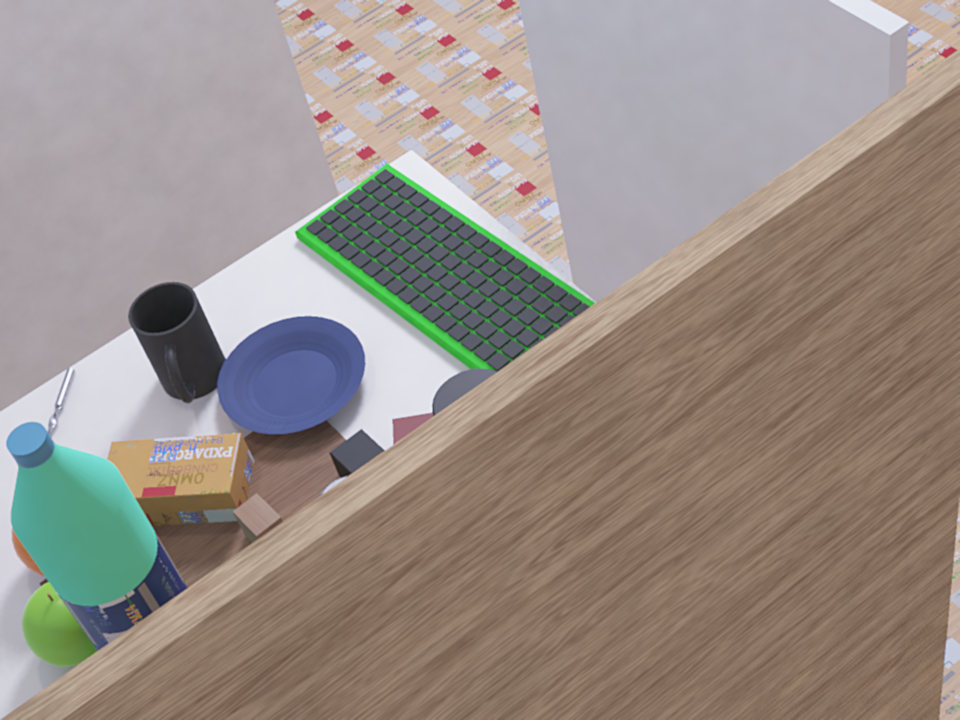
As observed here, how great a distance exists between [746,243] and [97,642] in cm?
69.3

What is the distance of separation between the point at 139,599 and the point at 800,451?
539mm

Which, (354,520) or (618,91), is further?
(618,91)

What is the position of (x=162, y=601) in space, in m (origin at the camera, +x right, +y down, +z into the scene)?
(-0.251, 0.191, 1.260)

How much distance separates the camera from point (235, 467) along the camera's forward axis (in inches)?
56.39

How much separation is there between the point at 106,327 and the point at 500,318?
67.0cm

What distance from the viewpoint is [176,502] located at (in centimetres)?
142.8

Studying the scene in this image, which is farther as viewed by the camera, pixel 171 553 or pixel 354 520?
pixel 171 553

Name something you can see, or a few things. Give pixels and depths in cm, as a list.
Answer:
- box [186,476]: 143.2 cm
- plate [291,374]: 154.5 cm

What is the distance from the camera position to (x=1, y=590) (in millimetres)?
1444

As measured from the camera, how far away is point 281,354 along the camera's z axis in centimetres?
156.4

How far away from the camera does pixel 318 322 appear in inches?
61.62

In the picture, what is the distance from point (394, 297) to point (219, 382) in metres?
0.191

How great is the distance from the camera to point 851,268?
90.8cm

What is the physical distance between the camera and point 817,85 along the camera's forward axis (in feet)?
4.409

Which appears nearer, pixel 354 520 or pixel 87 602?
pixel 354 520

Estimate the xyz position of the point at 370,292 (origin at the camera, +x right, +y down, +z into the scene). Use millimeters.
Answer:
(-110, -68, 1598)

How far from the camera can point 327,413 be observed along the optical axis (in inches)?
58.59
